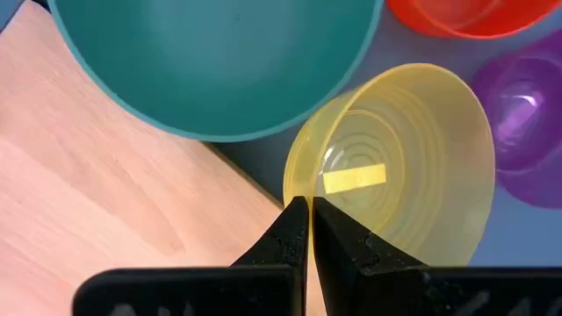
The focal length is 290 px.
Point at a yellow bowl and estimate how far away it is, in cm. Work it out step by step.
Pixel: (391, 154)
Endpoints: (314, 115), (493, 190)
Size in pixels = sqrt((493 - 314)**2 + (190 - 115)**2) = 194 px
True size ~ 9.4 cm
Depth = focal length * true size / size in pixels = 290 * 9.4 / 194 = 14.1 cm
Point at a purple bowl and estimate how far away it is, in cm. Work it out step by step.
Pixel: (518, 82)
Endpoints: (517, 52), (517, 197)
Size in pixels = 197 - 52 = 145 px
True size ~ 10.4 cm
Depth = focal length * true size / size in pixels = 290 * 10.4 / 145 = 20.8 cm
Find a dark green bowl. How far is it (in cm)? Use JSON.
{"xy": [221, 68], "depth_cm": 18.6}
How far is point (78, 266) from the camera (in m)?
0.156
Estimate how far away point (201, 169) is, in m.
0.151
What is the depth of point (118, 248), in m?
0.155
